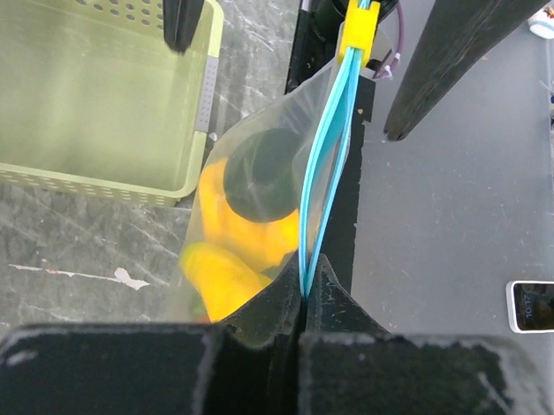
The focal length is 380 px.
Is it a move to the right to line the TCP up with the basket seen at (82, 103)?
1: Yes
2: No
2: No
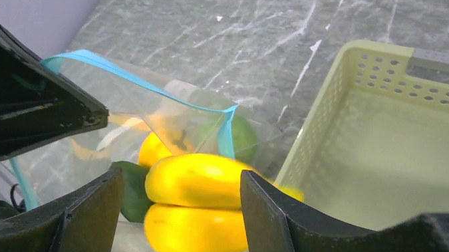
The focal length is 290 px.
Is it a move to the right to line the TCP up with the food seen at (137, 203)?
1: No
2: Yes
1: No
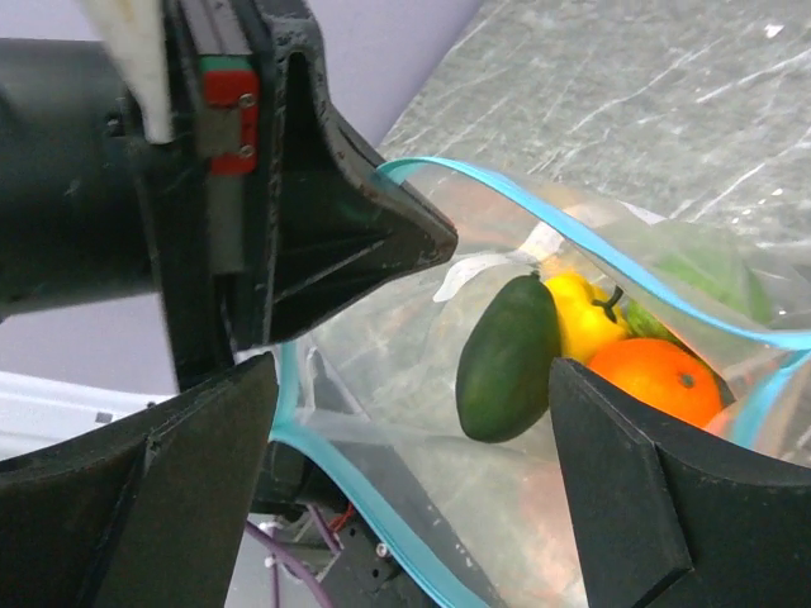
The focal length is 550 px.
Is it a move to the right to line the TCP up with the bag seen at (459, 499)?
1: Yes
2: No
1: Yes
